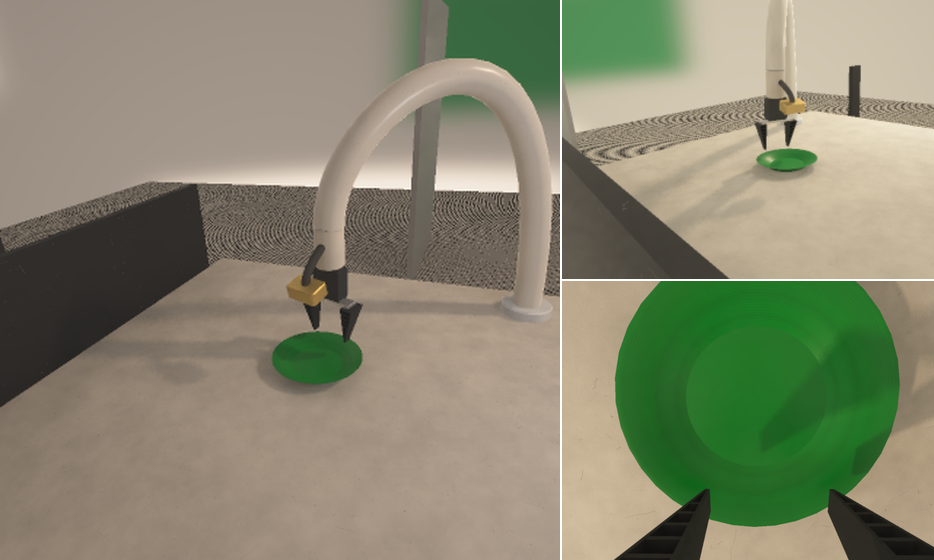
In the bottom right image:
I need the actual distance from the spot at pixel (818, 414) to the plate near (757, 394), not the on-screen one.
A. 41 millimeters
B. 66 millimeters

A.

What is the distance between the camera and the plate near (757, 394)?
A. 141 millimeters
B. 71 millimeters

A.

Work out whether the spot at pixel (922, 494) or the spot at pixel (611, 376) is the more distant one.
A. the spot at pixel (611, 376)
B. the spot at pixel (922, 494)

B.

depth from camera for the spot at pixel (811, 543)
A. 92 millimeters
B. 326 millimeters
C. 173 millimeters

C.

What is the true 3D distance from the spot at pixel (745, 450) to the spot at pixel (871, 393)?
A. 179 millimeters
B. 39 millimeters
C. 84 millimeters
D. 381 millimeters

C.

